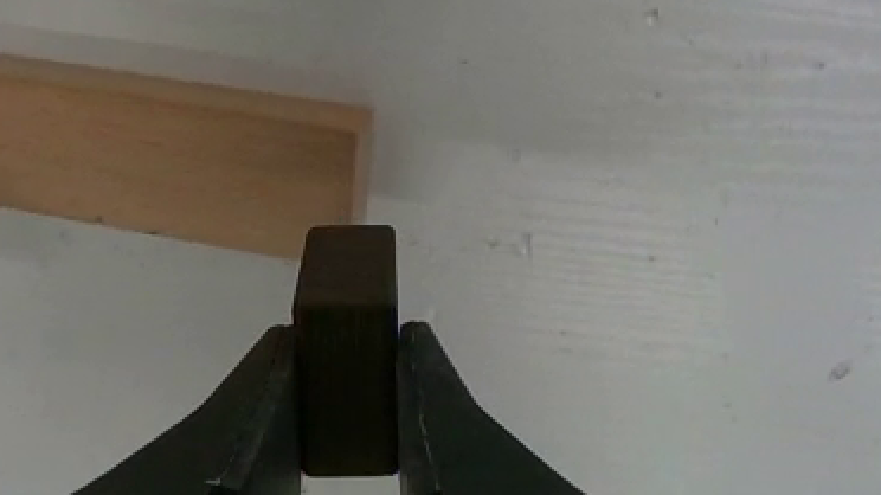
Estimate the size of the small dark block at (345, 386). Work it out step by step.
Real size ≈ 4.0 cm
Endpoints: (345, 228), (345, 474)
Apparent size = 474 − 228 = 246 px
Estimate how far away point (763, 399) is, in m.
0.195
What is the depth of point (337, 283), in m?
0.138
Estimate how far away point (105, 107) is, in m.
0.185
